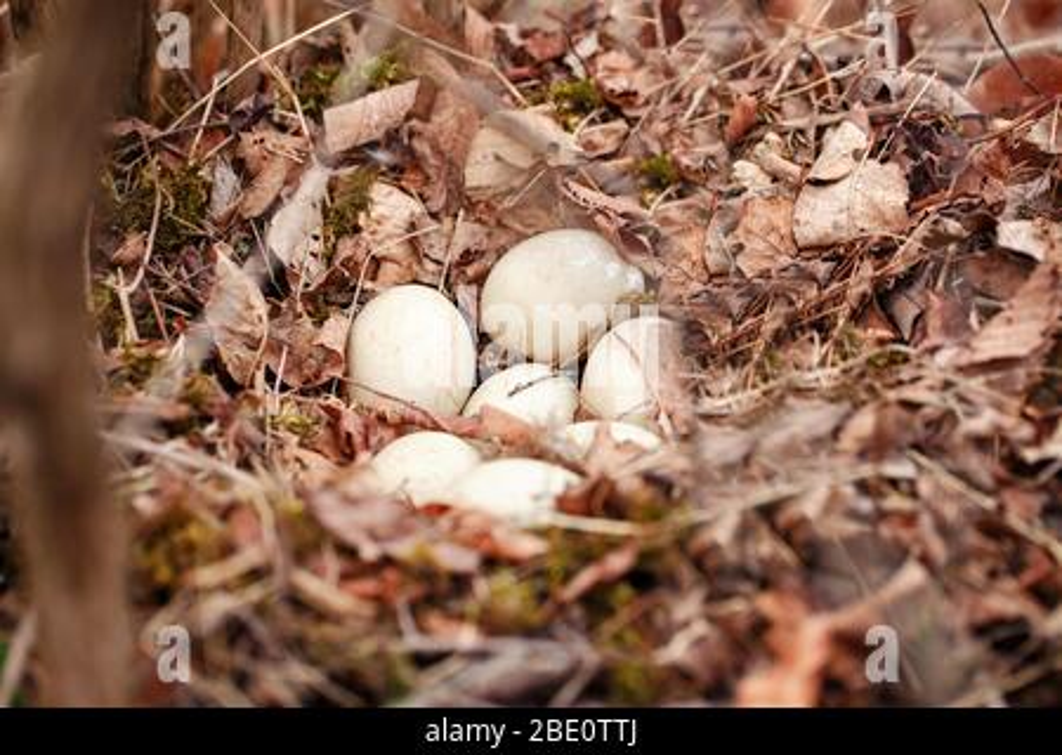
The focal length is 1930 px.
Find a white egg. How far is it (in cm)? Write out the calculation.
Position in the image: (555, 293)
Endpoints: (484, 329), (626, 263)
Span in the image = √((626 − 484)² + (329 − 263)²) = 157 px
True span ≈ 6.0 cm
Depth = focal length × true span / span in the image = 1930 × 6.0 / 157 = 73.8 cm
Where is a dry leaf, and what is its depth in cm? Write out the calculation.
Position in the image: (237, 317)
Endpoints: (225, 246), (246, 383)
Span in the image = √((246 − 225)² + (383 − 246)²) = 139 px
True span ≈ 5.2 cm
Depth = focal length × true span / span in the image = 1930 × 5.2 / 139 = 72.2 cm
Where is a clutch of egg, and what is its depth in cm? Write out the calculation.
Position in the image: (539, 395)
Endpoints: (371, 463), (643, 291)
Span in the image = √((643 − 371)² + (463 − 291)²) = 322 px
True span ≈ 12.2 cm
Depth = focal length × true span / span in the image = 1930 × 12.2 / 322 = 73.1 cm
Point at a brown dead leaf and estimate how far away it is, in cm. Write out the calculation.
Position in the image: (385, 527)
Endpoints: (312, 494), (477, 569)
Span in the image = √((477 − 312)² + (569 − 494)²) = 181 px
True span ≈ 5.6 cm
Depth = focal length × true span / span in the image = 1930 × 5.6 / 181 = 59.7 cm
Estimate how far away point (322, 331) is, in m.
0.745
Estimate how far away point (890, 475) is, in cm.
60.8
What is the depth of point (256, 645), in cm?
57.3
